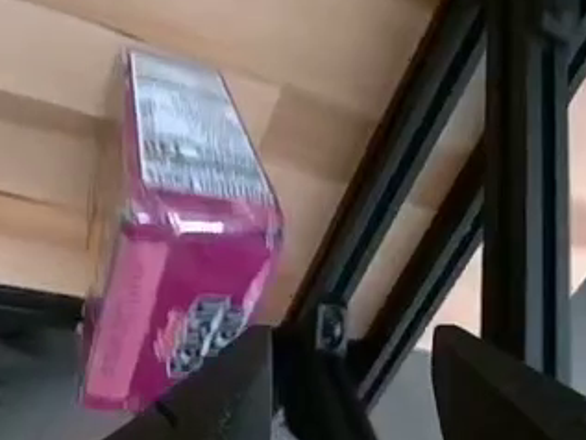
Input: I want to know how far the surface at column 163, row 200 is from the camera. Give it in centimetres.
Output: I'd estimate 14.6 centimetres.
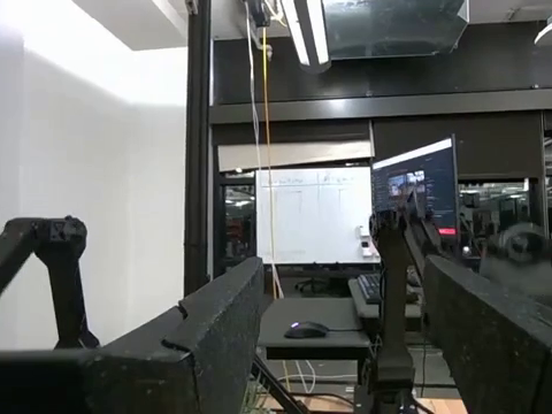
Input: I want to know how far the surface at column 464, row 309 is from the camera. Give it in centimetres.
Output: I'd estimate 7.9 centimetres.
